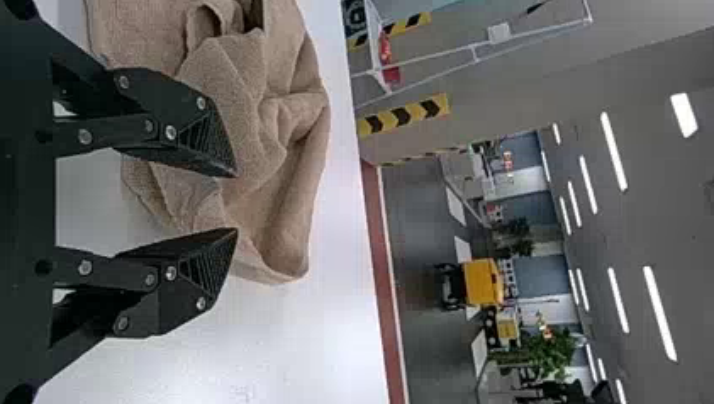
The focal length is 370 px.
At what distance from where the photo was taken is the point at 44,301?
108 mm

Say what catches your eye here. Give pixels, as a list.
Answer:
- towel [277,177]

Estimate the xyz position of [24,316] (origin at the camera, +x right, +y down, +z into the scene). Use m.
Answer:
(-0.095, 0.033, 0.106)

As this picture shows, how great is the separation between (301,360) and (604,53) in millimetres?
2241

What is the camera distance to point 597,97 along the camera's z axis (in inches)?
90.71

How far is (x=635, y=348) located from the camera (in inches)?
259.60

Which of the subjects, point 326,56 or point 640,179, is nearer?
point 326,56

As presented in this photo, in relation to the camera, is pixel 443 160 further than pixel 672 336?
Yes

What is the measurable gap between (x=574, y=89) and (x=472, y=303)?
3025mm

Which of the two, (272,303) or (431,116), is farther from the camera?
(431,116)

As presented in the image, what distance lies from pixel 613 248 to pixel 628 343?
189.8 centimetres

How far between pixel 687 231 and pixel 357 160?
4.711 meters

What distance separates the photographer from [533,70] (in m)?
2.039

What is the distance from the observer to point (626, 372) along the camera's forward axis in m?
7.415

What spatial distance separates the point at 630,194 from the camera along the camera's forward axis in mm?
5329

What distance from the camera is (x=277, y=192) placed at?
384 millimetres

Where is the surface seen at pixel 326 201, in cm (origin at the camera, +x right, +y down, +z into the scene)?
(-4.2, -0.1, 50.4)

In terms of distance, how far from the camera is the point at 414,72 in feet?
7.726
